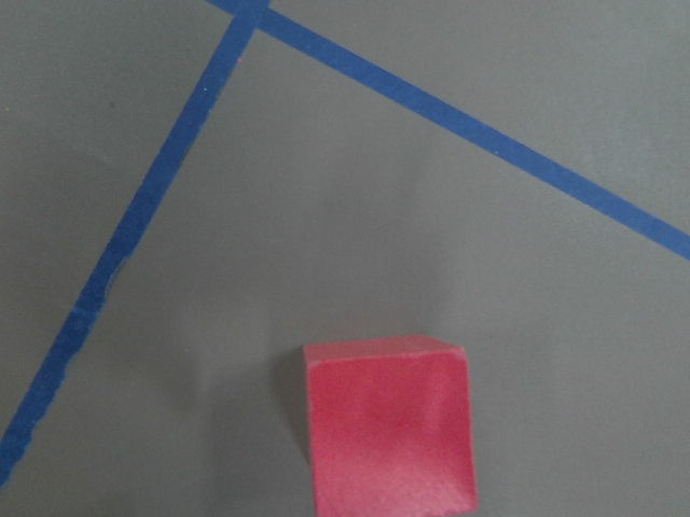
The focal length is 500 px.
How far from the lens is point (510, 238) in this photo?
0.207 meters

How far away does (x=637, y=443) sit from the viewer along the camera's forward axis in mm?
210

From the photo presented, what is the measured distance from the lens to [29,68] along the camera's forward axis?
0.191 metres

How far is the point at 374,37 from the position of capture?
205 mm

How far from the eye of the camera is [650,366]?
0.697ft

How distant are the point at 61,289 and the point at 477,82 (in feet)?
0.604

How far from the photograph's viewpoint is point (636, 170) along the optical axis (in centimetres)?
21.5

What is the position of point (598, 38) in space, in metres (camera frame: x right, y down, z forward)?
(0.110, -0.096, 0.216)

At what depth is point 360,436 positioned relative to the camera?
5.81 inches

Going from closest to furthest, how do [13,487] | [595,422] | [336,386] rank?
[336,386], [13,487], [595,422]

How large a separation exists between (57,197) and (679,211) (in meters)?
0.255

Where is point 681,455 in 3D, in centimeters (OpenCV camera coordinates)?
(14.4, 8.3, 21.2)

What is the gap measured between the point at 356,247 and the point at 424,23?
98 millimetres

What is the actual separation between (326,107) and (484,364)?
123 millimetres

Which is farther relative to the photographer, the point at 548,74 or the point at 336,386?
the point at 548,74

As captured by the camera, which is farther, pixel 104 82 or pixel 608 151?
pixel 608 151

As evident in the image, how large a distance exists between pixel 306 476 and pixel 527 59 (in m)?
0.193

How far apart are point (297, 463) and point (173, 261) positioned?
0.301 feet

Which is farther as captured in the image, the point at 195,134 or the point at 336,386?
the point at 195,134

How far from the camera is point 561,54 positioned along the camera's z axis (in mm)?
214

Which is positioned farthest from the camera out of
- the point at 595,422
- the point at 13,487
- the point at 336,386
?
the point at 595,422

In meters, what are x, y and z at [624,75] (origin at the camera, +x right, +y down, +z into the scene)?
(0.121, -0.080, 0.216)

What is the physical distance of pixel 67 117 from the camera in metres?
0.192
